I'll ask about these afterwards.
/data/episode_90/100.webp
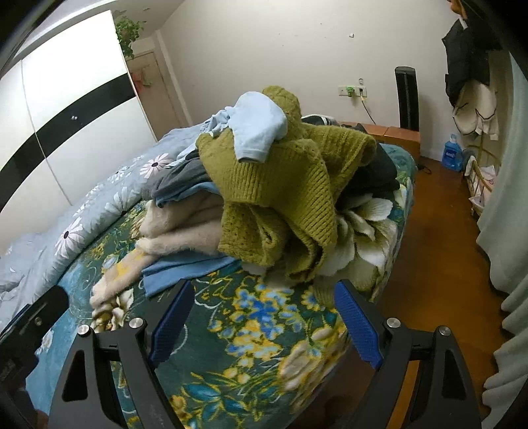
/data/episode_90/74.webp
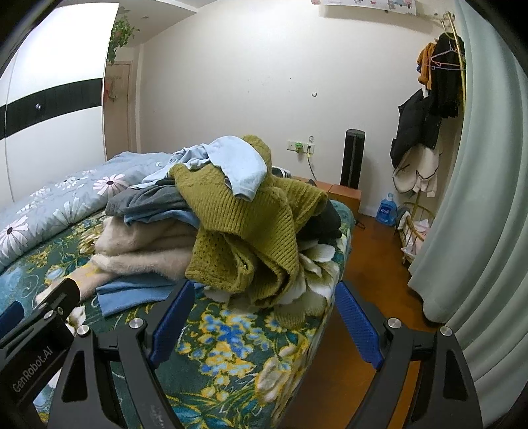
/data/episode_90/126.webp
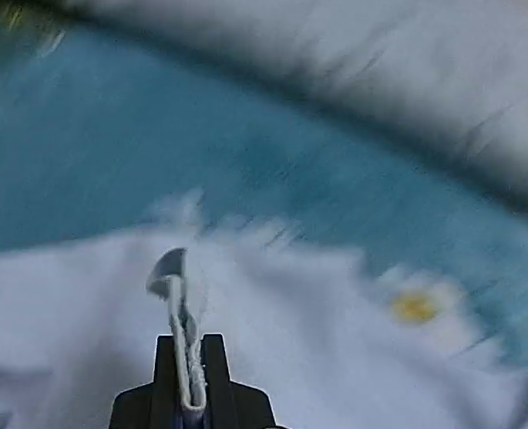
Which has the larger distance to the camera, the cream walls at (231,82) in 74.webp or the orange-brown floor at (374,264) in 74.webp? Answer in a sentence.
Looking at the cream walls at (231,82) in 74.webp and the orange-brown floor at (374,264) in 74.webp, the one further back is the cream walls.
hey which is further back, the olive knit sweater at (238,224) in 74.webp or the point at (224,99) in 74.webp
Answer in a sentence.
Depth comparison of the olive knit sweater at (238,224) in 74.webp and the point at (224,99) in 74.webp: the farther is the point at (224,99) in 74.webp.
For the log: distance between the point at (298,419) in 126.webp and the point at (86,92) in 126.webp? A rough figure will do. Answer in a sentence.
A string stretched from the point at (298,419) in 126.webp to the point at (86,92) in 126.webp would measure 273 millimeters.
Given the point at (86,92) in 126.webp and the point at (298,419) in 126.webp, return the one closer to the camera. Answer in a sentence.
Between the point at (86,92) in 126.webp and the point at (298,419) in 126.webp, the lens is nearest to the point at (298,419) in 126.webp.
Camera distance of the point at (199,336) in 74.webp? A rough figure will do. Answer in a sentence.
The estimated depth of the point at (199,336) in 74.webp from the camera is 218 millimeters.
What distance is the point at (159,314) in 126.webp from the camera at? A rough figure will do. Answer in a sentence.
From the lens, the point at (159,314) in 126.webp is about 211 millimeters away.
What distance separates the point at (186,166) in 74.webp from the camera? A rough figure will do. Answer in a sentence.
Measured from the camera, the point at (186,166) in 74.webp is 355 millimeters away.
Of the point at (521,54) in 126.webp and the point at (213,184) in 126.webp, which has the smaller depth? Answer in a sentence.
Comparing the point at (521,54) in 126.webp and the point at (213,184) in 126.webp, the smaller distance from the camera belongs to the point at (213,184) in 126.webp.
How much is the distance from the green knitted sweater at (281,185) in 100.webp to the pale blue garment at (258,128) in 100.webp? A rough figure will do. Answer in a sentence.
The 3D distance between the green knitted sweater at (281,185) in 100.webp and the pale blue garment at (258,128) in 100.webp comes to 64 millimeters.
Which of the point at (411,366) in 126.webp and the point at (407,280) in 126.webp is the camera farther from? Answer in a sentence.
Measured from the camera, the farther of the point at (411,366) in 126.webp and the point at (407,280) in 126.webp is the point at (407,280) in 126.webp.
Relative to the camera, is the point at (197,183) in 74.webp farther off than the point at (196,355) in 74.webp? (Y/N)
Y
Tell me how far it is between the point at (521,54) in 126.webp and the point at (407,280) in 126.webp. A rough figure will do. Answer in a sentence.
Measured point to point, the point at (521,54) in 126.webp and the point at (407,280) in 126.webp are 388 millimeters apart.
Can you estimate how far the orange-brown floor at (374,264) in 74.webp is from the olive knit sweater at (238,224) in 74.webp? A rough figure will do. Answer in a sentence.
A straight line from the olive knit sweater at (238,224) in 74.webp to the orange-brown floor at (374,264) in 74.webp would be 1145 millimeters long.
